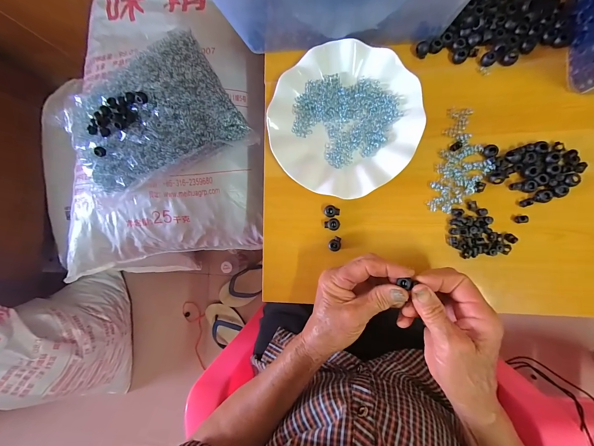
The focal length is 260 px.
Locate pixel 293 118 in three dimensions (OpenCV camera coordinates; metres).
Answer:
(-0.004, -0.135, 0.341)

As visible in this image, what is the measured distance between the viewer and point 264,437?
11.93 inches

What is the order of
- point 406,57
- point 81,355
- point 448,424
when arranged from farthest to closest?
point 81,355 > point 406,57 > point 448,424

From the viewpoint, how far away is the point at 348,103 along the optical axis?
0.33 meters

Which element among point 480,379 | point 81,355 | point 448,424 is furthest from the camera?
point 81,355

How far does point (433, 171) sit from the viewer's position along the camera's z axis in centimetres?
32.9

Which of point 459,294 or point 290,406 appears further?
point 290,406

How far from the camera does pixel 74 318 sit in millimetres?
697

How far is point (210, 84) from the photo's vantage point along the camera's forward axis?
0.42 meters

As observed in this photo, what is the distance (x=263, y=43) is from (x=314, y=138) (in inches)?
5.61

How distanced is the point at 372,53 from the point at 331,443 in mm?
434

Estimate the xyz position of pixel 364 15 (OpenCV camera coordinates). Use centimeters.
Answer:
(7.9, -24.5, 31.1)

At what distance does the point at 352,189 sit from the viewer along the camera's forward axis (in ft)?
1.05

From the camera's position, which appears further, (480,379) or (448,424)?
(448,424)

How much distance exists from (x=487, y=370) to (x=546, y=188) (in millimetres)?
223

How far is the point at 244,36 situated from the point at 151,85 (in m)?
0.17

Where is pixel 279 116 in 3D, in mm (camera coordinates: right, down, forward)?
(-23, -137, 338)

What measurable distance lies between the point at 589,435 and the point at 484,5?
2.261 ft

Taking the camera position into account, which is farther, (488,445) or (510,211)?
(510,211)

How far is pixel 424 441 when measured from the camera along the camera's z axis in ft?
0.87

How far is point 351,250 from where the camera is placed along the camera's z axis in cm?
34.0

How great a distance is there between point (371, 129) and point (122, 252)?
49.9 cm

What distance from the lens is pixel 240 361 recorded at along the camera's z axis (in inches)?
17.50
